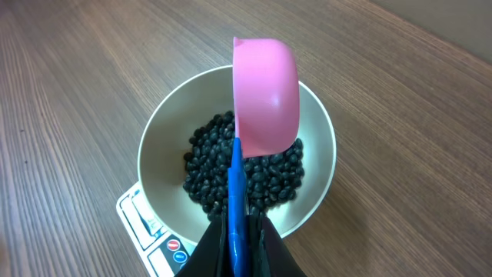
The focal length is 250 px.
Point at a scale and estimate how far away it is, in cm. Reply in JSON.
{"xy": [164, 252], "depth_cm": 26.2}
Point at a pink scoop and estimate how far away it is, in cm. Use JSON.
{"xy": [265, 79], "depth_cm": 12.5}
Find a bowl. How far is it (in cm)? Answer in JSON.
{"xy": [201, 99], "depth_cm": 26.2}
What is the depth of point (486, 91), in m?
0.30
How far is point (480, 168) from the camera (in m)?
0.26
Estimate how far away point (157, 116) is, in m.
0.24
